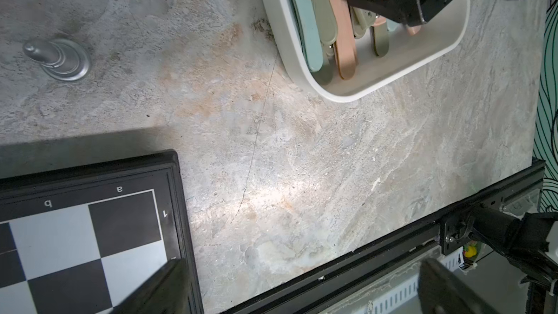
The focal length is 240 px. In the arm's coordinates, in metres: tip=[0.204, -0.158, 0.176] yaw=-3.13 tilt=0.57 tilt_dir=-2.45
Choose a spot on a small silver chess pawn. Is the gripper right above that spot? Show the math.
Small silver chess pawn: pixel (62, 57)
Where the gripper would land: (228, 168)
Offset right in the image ~ -0.108 m
Offset up in the image ~ 0.091 m
Image right, in the arm's axes = (cos(yaw), sin(yaw)) = (cos(-3.13), sin(-3.13)) = (-1.000, -0.012)
Image up, in the arm's axes = (-sin(yaw), cos(yaw)) = (0.012, -1.000)
Move = offset right * image right + offset up * image up = -0.108 * (-1.000, -0.012) + 0.091 * (0.012, -1.000) = (0.109, -0.090) m
New position = tip + move = (0.204, -0.158) + (0.109, -0.090) = (0.313, -0.248) m
Distance to move = sqrt(0.109**2 + (-0.090)**2) = 0.141 m
Lined up (within 0.02 m)? 0.141 >= 0.02, so no
